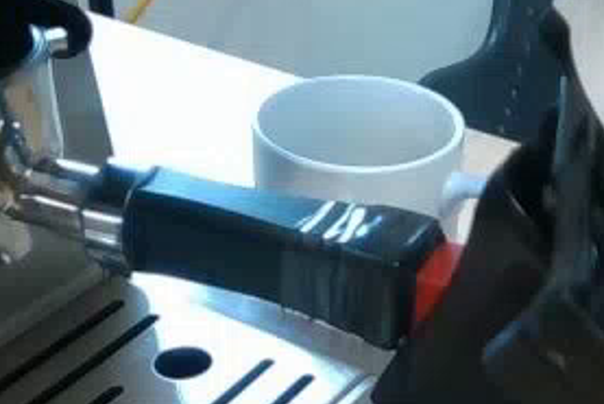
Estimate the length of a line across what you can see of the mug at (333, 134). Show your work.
Physical span ≈ 8.2 cm
Edge pixels: (253, 123), (462, 154)
Span in pixels = √((462 − 253)² + (154 − 123)²) = 211 px
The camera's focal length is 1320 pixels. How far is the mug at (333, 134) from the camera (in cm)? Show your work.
Distance = focal length × physical span ÷ span in pixels = 1320 × 8.2 ÷ 211 = 51.3 cm
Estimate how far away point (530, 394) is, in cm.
22.3
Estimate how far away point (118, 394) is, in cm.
42.3
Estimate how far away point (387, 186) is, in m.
0.476
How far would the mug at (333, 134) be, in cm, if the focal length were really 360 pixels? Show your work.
Distance = focal length × physical span ÷ span in pixels = 360 × 8.2 ÷ 211 = 14.0 cm
